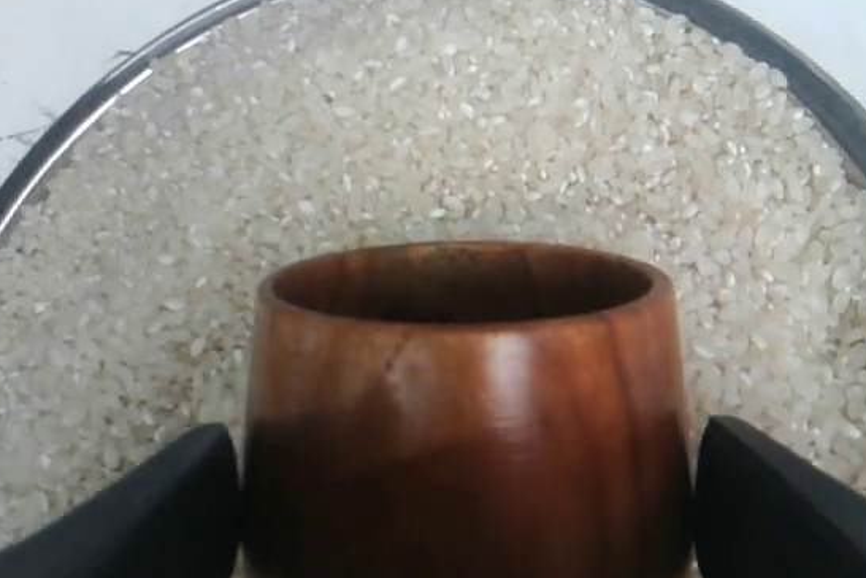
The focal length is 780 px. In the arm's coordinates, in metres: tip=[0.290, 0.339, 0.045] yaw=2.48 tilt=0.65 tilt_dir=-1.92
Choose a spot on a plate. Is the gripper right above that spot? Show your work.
Plate: at (45, 148)
Spot straight below the gripper: (466, 526)
Gap right in the image: about -0.118 m
Gap up in the image: about 0.091 m
Image right, in the arm's axes = (cos(yaw), sin(yaw)) = (cos(2.48), sin(2.48)) = (-0.789, 0.614)
Image up, in the arm's axes = (-sin(yaw), cos(yaw)) = (-0.614, -0.789)
Move = gap right * image right + gap up * image up = -0.118 * (-0.789, 0.614) + 0.091 * (-0.614, -0.789) = (0.037, -0.144) m
Goal = tip + move = (0.290, 0.339) + (0.037, -0.144) = (0.327, 0.195) m
Distance to move = sqrt(0.037^2 + (-0.144)^2) = 0.149 m
Lined up (within 0.02 m)? 0.149 >= 0.02, so no
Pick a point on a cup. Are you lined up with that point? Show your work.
Cup: at (465, 435)
Spot straight below the gripper: (466, 526)
Gap right in the image: about 0.006 m
Gap up in the image: about 0.010 m
Image right, in the arm's axes = (cos(yaw), sin(yaw)) = (cos(2.48), sin(2.48)) = (-0.789, 0.614)
Image up, in the arm's axes = (-sin(yaw), cos(yaw)) = (-0.614, -0.789)
Move = gap right * image right + gap up * image up = 0.006 * (-0.789, 0.614) + 0.010 * (-0.614, -0.789) = (-0.011, -0.004) m
Goal = tip + move = (0.290, 0.339) + (-0.011, -0.004) = (0.279, 0.335) m
Distance to move = sqrt((-0.011)^2 + (-0.004)^2) = 0.012 m
Lined up (within 0.02 m)? 0.012 < 0.02, so yes
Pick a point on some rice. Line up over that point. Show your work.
Rice: at (473, 116)
Spot straight below the gripper: (466, 526)
Gap right in the image: about -0.005 m
Gap up in the image: about 0.086 m
Image right, in the arm's axes = (cos(yaw), sin(yaw)) = (cos(2.48), sin(2.48)) = (-0.789, 0.614)
Image up, in the arm's axes = (-sin(yaw), cos(yaw)) = (-0.614, -0.789)
Move = gap right * image right + gap up * image up = -0.005 * (-0.789, 0.614) + 0.086 * (-0.614, -0.789) = (-0.049, -0.071) m
Goal = tip + move = (0.290, 0.339) + (-0.049, -0.071) = (0.241, 0.268) m
Distance to move = sqrt((-0.049)^2 + (-0.071)^2) = 0.086 m
Already lined up (within 0.02 m)? 0.086 >= 0.02, so no
